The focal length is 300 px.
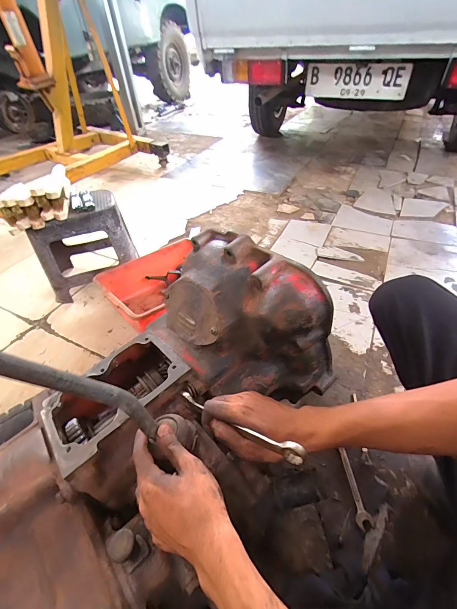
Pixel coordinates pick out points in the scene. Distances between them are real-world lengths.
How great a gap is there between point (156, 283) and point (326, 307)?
2.573 feet

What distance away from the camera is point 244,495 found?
0.372 metres

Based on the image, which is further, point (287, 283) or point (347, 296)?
point (347, 296)

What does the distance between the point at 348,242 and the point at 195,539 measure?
1.208 metres

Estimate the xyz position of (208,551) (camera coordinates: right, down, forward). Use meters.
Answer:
(-0.017, 0.213, 0.262)

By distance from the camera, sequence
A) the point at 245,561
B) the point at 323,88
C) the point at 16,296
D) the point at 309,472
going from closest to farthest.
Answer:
the point at 245,561, the point at 309,472, the point at 16,296, the point at 323,88

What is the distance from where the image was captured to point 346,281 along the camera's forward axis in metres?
1.080

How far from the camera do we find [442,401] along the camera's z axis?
0.324 m

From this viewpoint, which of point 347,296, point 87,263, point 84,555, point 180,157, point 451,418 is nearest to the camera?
point 451,418

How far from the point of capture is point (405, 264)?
3.701 feet

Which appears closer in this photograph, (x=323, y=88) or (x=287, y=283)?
(x=287, y=283)

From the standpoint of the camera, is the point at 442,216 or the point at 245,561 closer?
the point at 245,561

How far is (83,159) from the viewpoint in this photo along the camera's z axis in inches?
72.66

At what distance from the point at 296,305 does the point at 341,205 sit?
4.163ft

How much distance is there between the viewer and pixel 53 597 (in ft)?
1.080

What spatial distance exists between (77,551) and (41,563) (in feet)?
0.140

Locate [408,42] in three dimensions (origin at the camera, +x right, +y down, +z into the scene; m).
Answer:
(0.709, -1.037, 1.203)

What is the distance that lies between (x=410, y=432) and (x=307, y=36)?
1.462 metres

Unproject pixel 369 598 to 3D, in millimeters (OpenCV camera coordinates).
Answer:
(166, 348, 360)

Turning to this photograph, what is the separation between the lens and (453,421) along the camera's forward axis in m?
0.318

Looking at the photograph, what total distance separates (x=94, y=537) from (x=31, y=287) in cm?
102.9

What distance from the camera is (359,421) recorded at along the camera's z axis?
34.4 centimetres

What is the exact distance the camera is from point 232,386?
46.8 cm
